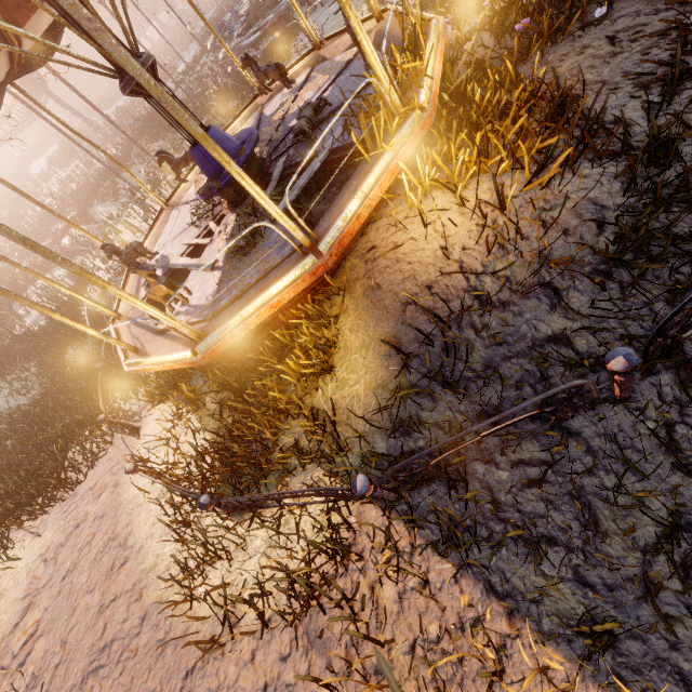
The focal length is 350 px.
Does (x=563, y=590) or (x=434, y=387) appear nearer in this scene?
(x=563, y=590)

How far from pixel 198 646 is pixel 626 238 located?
481cm

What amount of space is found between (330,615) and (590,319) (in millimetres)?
3292

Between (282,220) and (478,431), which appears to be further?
(282,220)

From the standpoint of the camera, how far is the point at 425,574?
8.50ft

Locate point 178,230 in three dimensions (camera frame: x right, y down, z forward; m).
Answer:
(-3.78, -2.61, 7.83)

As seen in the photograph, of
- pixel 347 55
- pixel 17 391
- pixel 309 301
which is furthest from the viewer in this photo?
pixel 17 391

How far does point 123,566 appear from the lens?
433cm

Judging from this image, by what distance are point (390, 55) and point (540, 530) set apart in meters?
6.70

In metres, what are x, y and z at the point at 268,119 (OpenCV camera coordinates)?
(-1.73, -5.06, 7.73)

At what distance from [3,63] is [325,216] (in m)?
6.62

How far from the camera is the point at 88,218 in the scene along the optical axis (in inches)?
871

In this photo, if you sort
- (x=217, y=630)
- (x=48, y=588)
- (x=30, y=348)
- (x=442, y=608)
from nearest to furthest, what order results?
(x=442, y=608)
(x=217, y=630)
(x=48, y=588)
(x=30, y=348)

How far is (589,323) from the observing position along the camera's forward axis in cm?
275

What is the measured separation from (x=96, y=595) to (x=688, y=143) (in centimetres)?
765

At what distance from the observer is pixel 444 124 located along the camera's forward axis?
16.0ft

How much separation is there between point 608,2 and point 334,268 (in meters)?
4.63

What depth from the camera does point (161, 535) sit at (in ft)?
14.6

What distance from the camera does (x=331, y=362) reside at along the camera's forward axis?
3.90m

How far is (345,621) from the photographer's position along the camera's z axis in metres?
2.90

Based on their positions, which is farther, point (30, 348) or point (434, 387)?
point (30, 348)

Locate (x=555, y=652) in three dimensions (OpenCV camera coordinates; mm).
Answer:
(1364, 1999, 2256)

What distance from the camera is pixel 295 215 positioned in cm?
368
